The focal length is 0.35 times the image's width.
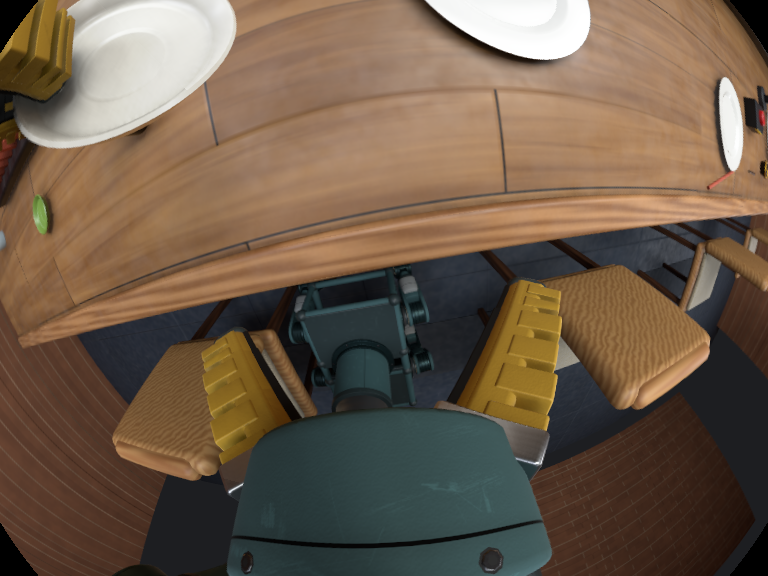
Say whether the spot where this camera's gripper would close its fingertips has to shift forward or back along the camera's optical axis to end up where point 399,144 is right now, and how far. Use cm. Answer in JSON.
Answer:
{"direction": "forward", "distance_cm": 15.3}

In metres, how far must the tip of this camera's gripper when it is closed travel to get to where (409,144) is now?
0.237

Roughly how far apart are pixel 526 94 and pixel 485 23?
100 mm

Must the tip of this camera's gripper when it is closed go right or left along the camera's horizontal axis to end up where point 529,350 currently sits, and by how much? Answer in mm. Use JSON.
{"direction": "right", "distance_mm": 44}

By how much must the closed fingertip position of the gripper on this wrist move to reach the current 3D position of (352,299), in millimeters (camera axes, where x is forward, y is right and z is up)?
(1177, -148, -36)

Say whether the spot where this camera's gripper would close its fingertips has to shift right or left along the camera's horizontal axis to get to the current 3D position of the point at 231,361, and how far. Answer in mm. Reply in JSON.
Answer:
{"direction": "left", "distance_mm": 53}

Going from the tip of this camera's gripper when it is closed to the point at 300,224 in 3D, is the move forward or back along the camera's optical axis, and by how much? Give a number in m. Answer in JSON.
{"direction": "forward", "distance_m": 0.191}

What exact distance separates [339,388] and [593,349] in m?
0.620

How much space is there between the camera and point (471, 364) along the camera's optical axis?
2.85 inches

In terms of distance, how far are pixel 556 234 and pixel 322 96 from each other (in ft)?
1.106

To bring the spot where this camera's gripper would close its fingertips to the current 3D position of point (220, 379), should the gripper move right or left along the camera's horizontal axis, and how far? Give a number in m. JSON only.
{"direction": "left", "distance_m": 0.054}

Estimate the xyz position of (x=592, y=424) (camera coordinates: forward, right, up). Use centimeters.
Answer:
(235.4, 258.2, -169.0)

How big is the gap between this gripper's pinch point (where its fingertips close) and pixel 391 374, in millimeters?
794

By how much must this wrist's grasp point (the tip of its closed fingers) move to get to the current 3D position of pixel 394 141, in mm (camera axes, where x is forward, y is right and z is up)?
(151, 15, 180)

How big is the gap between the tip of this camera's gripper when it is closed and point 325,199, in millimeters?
225

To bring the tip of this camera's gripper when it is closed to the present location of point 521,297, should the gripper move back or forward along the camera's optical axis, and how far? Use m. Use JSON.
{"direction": "back", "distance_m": 0.026}

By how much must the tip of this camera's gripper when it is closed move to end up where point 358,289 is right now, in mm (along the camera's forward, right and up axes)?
(1152, -117, 13)

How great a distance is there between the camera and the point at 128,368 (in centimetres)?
153.6

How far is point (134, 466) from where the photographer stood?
5.114 feet

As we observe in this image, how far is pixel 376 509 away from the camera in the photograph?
0.090 feet
